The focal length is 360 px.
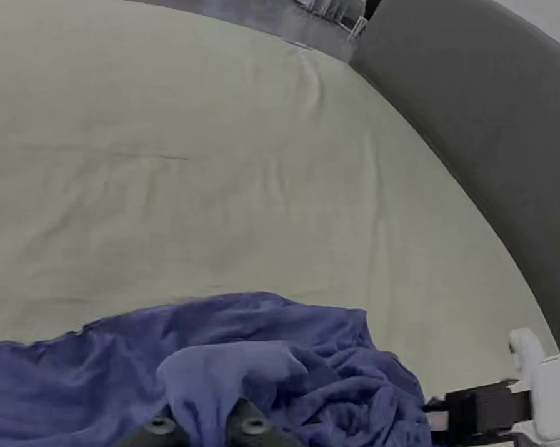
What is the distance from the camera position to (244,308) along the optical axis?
0.345m

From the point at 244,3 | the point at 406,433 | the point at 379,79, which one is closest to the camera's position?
the point at 406,433

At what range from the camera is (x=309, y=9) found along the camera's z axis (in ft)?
19.481

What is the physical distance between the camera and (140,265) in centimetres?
33.7

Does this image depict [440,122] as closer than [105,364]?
No

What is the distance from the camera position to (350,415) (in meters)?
0.220

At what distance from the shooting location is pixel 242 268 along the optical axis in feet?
1.301

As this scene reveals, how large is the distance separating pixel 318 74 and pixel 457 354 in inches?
34.85

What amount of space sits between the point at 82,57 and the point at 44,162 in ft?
1.121

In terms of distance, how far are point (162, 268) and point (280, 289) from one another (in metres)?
0.136

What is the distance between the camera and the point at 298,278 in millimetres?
425

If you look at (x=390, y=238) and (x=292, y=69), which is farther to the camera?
(x=292, y=69)

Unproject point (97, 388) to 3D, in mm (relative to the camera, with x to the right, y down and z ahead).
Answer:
(-140, 132, 235)

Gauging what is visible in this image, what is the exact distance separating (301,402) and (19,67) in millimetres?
669

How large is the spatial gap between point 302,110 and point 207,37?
0.389m

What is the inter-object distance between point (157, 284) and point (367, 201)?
421mm

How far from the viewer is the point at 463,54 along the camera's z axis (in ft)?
3.092

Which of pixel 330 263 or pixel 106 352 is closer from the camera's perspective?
pixel 106 352

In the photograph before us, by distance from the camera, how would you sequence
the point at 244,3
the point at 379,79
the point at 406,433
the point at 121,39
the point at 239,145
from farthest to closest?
the point at 244,3 > the point at 379,79 > the point at 121,39 > the point at 239,145 > the point at 406,433

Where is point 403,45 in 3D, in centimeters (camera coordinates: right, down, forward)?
(46.1, -62.5, 114.3)

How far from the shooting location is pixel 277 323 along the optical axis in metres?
0.347

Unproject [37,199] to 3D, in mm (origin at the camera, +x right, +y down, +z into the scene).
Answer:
(-262, -31, 325)

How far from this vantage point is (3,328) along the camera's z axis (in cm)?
22.4
